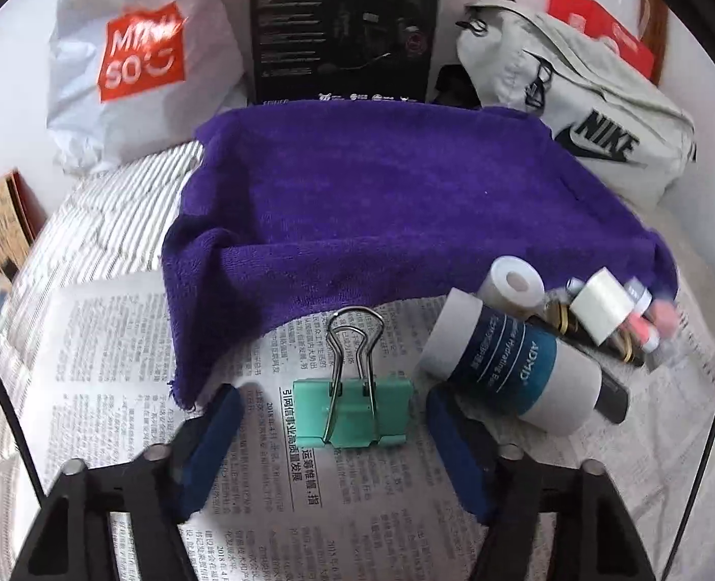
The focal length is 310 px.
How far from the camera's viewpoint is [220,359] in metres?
0.124

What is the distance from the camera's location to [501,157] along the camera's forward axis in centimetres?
27.3

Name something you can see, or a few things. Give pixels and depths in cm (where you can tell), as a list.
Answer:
- white Miniso bag (134, 66)
- black marker (611, 400)
- newspaper (134, 362): 11.6 cm
- green binder clip (352, 413): 10.3 cm
- purple towel (389, 209): 19.6 cm
- black headset box (343, 30)

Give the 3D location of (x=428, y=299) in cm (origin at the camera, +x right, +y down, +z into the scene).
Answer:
(3.6, 0.4, 15.6)

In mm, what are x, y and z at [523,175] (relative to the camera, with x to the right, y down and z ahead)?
(160, -111, 256)

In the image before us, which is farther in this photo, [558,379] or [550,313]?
[550,313]

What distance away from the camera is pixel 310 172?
0.219 m

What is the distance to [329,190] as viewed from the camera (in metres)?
0.205

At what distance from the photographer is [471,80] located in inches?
13.57

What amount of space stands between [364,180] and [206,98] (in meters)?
0.195

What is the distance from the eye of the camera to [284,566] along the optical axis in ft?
0.240

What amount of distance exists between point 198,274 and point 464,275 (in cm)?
11.6

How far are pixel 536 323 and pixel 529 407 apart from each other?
2.16 inches

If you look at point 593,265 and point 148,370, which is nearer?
point 148,370

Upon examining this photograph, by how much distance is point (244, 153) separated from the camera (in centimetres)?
21.3

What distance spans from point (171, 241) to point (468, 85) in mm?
457

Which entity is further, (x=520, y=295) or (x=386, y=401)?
(x=520, y=295)

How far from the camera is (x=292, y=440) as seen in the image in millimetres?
107
